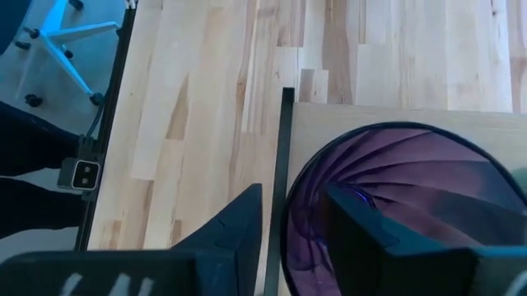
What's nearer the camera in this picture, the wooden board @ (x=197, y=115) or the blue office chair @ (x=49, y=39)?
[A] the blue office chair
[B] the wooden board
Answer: B
